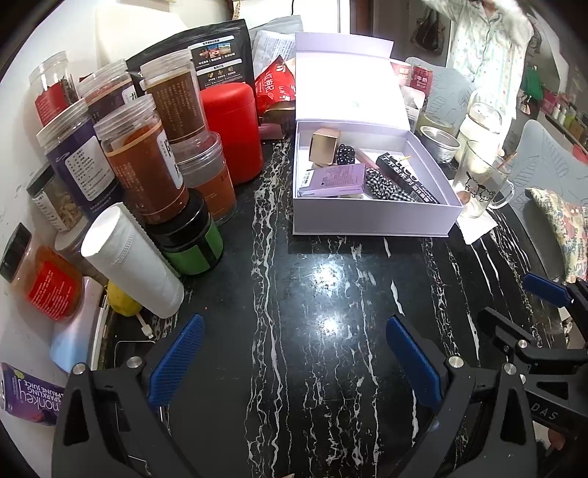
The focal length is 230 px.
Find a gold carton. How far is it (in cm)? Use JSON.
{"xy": [323, 147], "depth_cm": 29.7}
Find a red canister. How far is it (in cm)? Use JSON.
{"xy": [230, 129], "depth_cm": 26.5}
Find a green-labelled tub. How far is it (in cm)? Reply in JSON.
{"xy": [191, 243], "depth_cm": 21.1}
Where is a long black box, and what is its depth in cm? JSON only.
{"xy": [406, 177], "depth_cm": 29.3}
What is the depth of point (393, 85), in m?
0.35
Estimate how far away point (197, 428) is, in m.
0.15
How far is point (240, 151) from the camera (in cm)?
29.9
